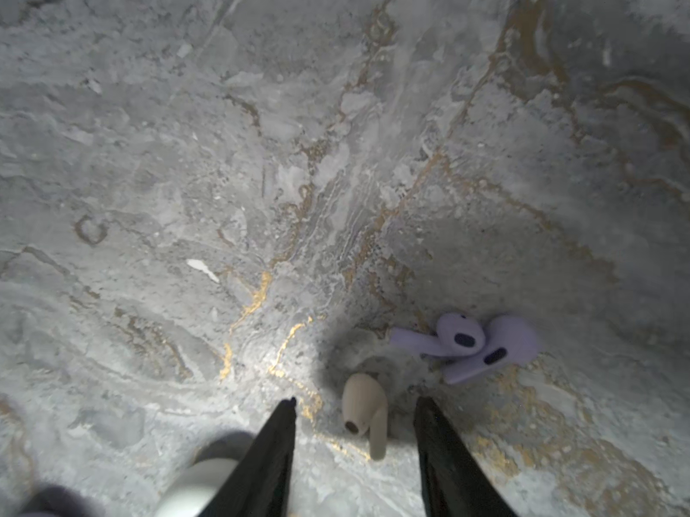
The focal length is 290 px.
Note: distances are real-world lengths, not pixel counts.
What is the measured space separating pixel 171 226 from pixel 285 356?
6.6 centimetres

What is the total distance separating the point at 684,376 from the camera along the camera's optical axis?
0.311 ft

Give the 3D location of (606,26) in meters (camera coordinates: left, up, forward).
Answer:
(-0.086, 0.071, 0.089)

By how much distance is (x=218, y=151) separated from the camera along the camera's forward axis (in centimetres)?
11.2

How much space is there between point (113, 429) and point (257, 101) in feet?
0.468

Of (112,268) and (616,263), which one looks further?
(112,268)

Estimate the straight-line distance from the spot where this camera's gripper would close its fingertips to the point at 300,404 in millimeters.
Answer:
30

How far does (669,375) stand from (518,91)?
105 mm

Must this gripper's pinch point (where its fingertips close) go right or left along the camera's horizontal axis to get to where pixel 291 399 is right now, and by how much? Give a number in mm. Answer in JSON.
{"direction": "left", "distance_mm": 24}

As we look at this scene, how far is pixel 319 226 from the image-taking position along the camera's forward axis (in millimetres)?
109

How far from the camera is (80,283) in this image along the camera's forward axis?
126mm

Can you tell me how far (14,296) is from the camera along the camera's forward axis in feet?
0.432

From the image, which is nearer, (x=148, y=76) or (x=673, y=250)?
(x=673, y=250)

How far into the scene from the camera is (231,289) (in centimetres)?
11.7

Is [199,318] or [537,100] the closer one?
[537,100]

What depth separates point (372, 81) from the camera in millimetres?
102

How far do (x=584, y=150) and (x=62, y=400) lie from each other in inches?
8.97

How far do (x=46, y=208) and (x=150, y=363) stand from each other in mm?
75

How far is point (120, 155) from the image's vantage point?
0.119 metres

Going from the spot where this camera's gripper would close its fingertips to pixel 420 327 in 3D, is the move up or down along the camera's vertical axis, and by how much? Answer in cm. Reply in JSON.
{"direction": "up", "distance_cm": 2.4}

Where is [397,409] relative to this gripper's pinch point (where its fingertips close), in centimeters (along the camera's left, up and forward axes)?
(-1.7, -0.6, 1.5)

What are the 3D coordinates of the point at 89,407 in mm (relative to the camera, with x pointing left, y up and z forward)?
(110, -60, 131)

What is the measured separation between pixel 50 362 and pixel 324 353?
12.2 cm

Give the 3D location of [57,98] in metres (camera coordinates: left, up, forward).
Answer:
(0.117, 0.061, 0.120)

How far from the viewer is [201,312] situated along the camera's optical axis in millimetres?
119
